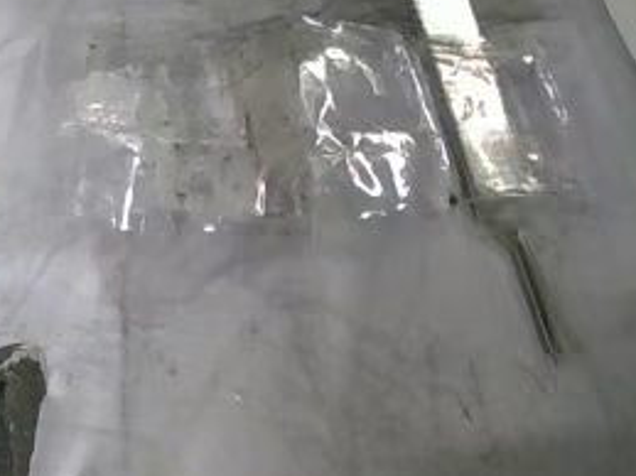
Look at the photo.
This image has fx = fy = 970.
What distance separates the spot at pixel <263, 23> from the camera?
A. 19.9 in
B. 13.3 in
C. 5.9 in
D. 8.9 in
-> C
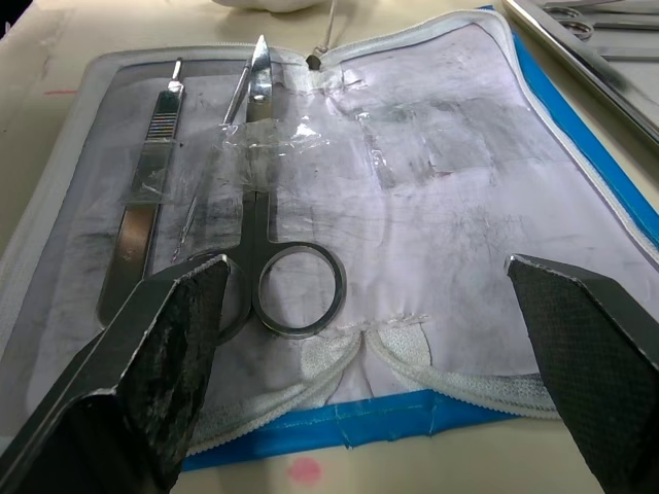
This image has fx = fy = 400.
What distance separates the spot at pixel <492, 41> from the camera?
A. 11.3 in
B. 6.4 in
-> B
